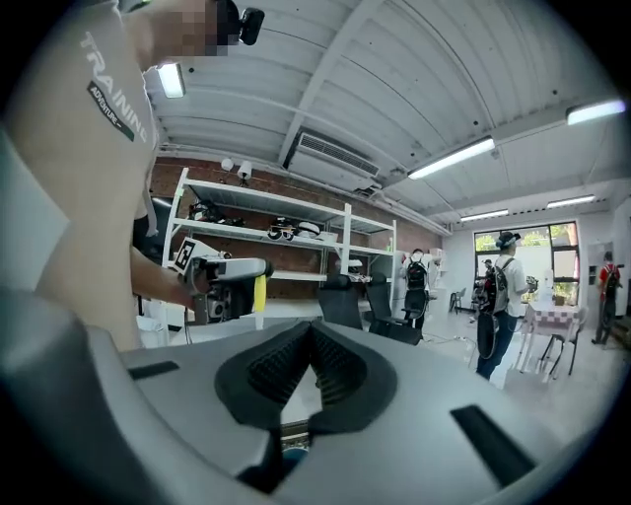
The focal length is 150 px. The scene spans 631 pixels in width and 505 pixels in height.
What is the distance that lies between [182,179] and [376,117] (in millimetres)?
2288

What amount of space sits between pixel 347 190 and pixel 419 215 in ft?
6.700

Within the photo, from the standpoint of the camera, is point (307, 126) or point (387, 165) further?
point (387, 165)

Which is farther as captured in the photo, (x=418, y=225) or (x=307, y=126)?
(x=418, y=225)

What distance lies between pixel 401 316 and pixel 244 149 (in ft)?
13.339

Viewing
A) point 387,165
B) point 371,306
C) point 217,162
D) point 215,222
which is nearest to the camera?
point 215,222

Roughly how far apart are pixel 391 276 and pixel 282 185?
2.317 meters

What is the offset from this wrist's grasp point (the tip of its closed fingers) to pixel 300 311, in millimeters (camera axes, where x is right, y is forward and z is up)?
(-159, 1596, -686)

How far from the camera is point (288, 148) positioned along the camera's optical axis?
72.69 inches

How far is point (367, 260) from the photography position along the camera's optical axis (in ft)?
9.278

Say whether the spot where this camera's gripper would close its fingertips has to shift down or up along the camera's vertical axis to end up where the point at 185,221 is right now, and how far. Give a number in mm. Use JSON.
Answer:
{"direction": "up", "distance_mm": 332}

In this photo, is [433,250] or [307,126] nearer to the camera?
[307,126]

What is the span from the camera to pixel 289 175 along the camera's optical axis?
2.237 m

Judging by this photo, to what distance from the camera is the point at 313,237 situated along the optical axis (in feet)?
5.887

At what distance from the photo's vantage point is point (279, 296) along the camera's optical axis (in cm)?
216.4

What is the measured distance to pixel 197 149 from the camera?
5.378 ft

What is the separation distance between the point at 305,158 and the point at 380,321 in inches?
86.50

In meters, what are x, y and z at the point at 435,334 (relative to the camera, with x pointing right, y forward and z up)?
(2.341, 2.162, -1.647)

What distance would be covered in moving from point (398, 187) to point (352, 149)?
59.07 inches

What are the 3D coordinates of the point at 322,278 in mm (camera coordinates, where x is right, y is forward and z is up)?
(105, 1738, -344)

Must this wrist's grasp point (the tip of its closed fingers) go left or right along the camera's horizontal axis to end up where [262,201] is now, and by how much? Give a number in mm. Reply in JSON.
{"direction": "left", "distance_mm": 614}

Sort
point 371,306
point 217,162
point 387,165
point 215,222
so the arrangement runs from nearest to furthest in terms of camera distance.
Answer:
1. point 215,222
2. point 371,306
3. point 217,162
4. point 387,165

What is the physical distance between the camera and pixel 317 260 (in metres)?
2.452

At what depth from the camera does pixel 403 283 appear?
7.913 ft

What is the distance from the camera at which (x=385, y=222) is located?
316.3 cm

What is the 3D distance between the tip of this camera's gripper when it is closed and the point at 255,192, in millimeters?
1659

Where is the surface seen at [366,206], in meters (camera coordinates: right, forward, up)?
(1.099, 2.965, 0.907)
